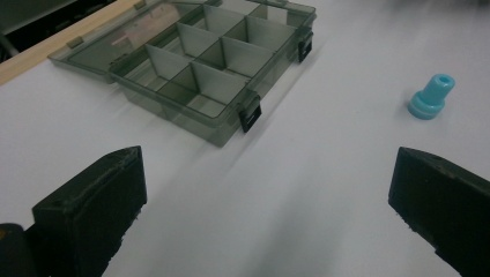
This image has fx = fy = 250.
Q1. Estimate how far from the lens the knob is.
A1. about 21.9 cm

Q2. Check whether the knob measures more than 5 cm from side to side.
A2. no

